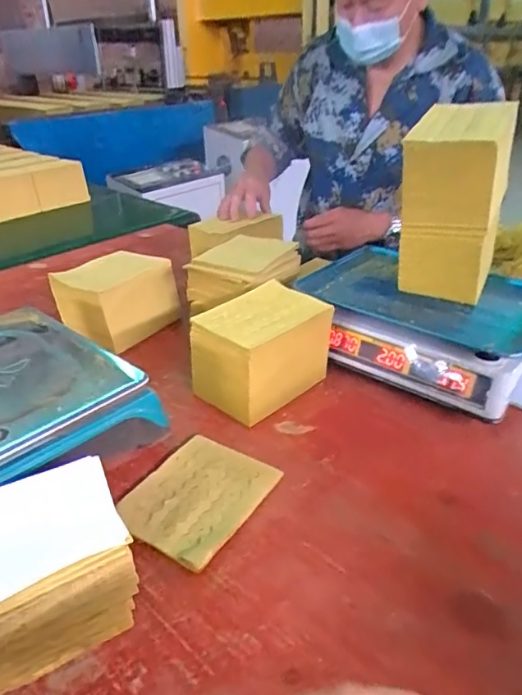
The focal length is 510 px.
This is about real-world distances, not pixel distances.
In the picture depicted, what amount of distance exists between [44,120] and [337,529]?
2331 mm

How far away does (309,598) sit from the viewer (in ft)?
1.50

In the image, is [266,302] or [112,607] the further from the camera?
[266,302]

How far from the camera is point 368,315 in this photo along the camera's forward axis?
0.70 meters

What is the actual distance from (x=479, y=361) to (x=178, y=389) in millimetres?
404

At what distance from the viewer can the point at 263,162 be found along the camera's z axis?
124.8 cm

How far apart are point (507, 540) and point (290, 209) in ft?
3.82

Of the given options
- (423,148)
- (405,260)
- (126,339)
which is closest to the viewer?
(423,148)

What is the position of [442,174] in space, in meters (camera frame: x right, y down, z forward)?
(0.227, -0.216, 0.642)

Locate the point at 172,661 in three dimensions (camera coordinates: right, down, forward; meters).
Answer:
(-0.070, 0.249, 0.406)

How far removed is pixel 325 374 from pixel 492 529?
303 mm

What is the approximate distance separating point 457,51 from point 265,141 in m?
0.51

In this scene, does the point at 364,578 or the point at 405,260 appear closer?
the point at 364,578

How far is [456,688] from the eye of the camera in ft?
1.25

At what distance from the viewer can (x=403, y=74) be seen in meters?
1.06

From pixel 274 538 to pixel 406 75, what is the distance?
37.89 inches

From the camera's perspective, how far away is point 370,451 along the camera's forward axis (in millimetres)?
606

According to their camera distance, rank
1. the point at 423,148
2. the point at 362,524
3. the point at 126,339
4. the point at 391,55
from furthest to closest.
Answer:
the point at 391,55 > the point at 126,339 > the point at 423,148 > the point at 362,524

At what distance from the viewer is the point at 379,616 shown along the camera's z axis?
0.44 metres

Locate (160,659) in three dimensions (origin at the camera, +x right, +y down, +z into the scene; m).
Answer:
(-0.080, 0.248, 0.407)

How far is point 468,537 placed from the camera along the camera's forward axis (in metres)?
0.50

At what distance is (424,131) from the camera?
0.69m
